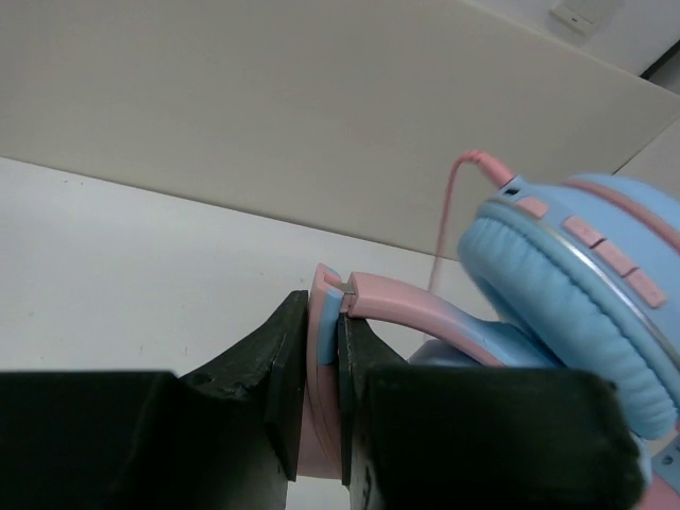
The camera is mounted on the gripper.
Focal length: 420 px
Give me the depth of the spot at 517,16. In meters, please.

It's about 0.616 meters away.

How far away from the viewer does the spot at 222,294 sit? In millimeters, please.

I'd say 737 millimeters.

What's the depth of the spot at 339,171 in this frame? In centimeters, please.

Depth: 80.2 centimeters.

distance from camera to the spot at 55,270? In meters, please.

0.632 meters or so.

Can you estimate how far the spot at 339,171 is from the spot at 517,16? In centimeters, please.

37.9 centimeters or so.

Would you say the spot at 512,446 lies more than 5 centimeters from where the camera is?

no

